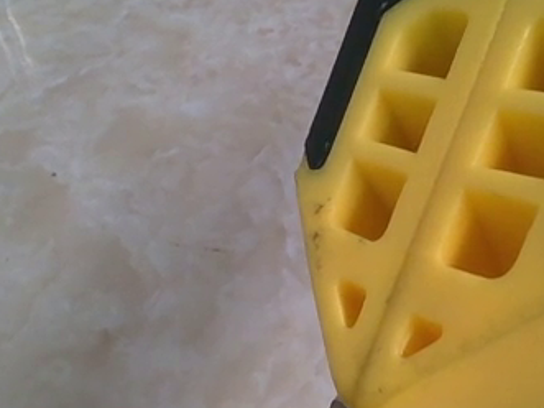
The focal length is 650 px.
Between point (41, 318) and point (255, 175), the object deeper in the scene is point (255, 175).
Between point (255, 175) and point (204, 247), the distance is 67 mm.
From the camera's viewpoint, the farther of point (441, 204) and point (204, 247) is point (204, 247).
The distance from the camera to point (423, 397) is 80 mm.
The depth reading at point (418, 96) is 89 mm.
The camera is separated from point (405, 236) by 85 mm.
